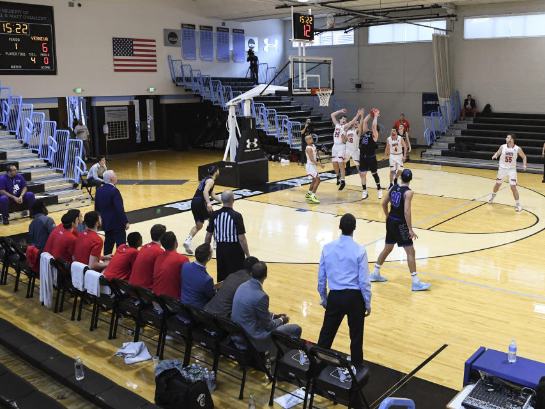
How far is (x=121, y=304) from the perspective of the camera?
6.28 meters

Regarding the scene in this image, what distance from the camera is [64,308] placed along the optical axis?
7358mm

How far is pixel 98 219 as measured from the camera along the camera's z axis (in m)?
7.15

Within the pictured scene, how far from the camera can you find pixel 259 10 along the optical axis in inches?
871

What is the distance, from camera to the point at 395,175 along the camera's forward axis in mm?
14603

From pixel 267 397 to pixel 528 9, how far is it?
2003 cm

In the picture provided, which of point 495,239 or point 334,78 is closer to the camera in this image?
point 495,239

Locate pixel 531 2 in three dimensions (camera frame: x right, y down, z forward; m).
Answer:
(9.48, -7.39, 20.23)

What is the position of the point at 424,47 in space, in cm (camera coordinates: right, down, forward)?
(634, -654, 2311)

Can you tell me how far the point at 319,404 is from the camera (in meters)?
5.03

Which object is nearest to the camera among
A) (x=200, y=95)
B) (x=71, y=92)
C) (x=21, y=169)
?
(x=21, y=169)

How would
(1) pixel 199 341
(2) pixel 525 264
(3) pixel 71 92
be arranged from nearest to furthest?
(1) pixel 199 341
(2) pixel 525 264
(3) pixel 71 92

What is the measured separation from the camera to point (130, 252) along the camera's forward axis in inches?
261

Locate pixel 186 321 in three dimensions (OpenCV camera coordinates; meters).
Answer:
(-0.88, 1.20, 5.75)

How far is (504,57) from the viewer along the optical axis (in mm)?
21144

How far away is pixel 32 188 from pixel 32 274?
641 cm

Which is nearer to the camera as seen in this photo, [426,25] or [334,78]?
[426,25]

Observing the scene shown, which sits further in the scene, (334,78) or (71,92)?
(334,78)

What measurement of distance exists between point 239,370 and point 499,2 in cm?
1994

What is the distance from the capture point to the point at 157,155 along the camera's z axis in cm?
2240

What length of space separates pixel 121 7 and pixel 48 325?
16389 mm

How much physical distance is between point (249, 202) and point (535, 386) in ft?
33.1

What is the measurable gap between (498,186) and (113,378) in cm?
1007
